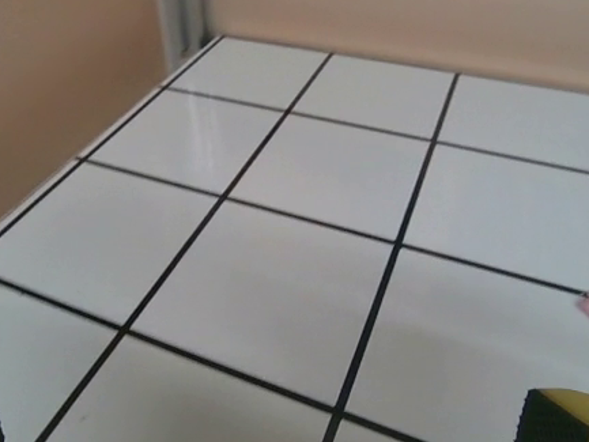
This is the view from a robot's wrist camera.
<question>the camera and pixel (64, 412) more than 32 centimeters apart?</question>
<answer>nope</answer>
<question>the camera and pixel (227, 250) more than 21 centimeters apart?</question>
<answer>yep</answer>
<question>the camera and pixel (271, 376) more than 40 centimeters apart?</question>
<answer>nope</answer>
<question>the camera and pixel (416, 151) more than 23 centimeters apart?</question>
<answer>yep</answer>
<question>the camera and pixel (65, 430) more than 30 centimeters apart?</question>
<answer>nope</answer>
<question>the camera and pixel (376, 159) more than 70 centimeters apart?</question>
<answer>nope</answer>
